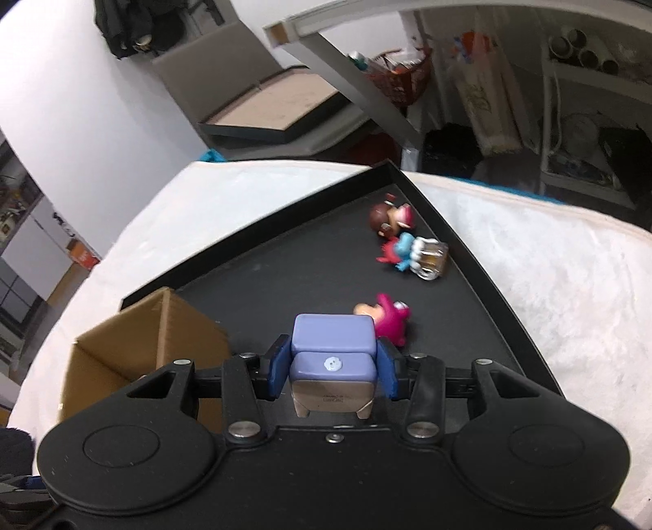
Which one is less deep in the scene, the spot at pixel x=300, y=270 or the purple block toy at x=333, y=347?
The purple block toy at x=333, y=347

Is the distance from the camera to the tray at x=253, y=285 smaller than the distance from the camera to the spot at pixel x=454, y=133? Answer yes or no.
Yes

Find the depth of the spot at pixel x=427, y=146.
67.0 cm

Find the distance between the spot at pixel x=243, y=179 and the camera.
49.6 cm

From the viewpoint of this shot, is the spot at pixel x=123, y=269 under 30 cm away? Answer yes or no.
No

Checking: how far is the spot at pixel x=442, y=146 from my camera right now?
66.1 cm

